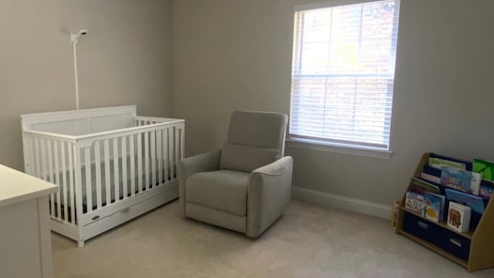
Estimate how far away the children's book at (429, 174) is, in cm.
253.7
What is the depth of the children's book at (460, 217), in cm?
219.3
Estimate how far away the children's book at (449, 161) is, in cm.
251.4
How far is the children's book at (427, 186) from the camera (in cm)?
248.8
